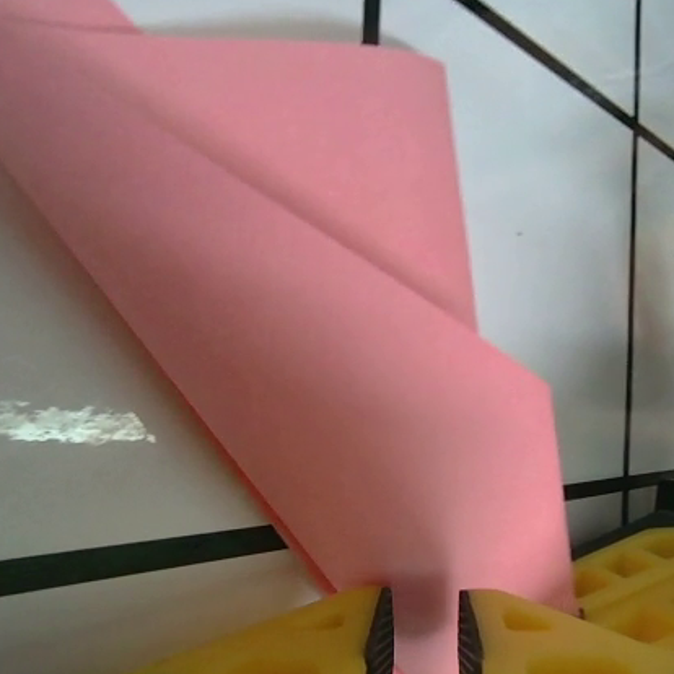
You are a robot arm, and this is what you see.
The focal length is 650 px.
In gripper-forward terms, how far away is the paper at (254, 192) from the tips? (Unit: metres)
0.024m
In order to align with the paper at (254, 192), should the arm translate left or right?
Left
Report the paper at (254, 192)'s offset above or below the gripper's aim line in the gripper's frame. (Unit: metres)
0.056m up
